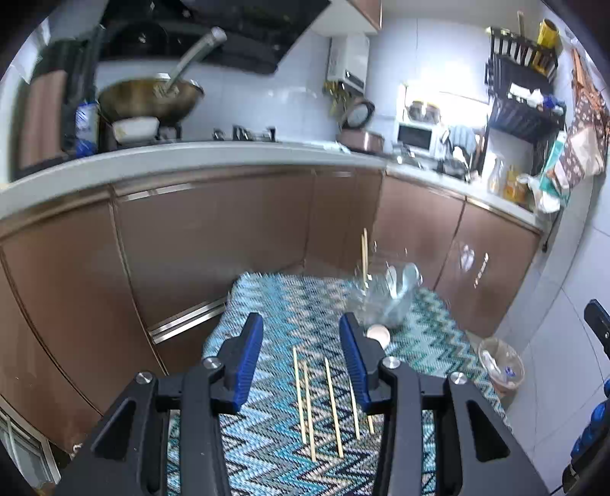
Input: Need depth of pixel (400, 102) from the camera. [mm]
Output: 1363
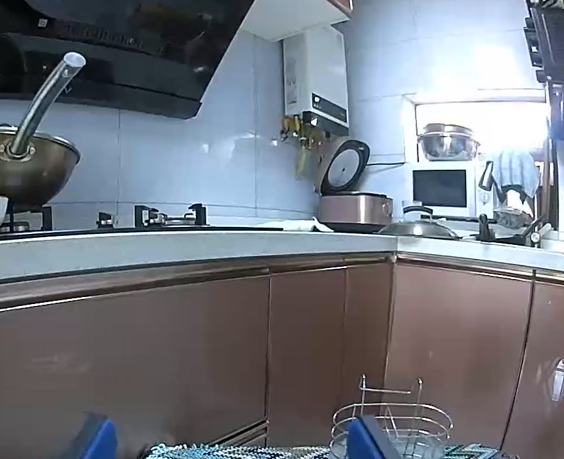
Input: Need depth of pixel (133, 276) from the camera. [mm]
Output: 517
